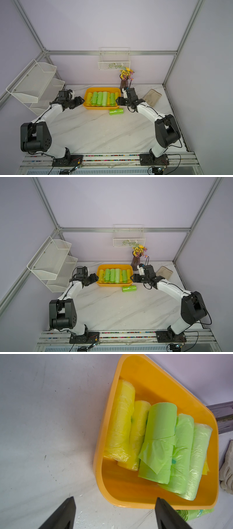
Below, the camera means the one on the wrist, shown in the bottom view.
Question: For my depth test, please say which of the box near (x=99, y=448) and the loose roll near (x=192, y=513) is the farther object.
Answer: The loose roll

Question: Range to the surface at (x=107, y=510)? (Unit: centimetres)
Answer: 21.1 centimetres

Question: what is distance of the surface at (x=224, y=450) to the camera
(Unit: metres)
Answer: 0.492 metres

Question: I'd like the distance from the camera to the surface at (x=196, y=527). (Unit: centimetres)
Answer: 33.5 centimetres

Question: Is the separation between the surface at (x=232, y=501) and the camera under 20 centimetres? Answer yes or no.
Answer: No

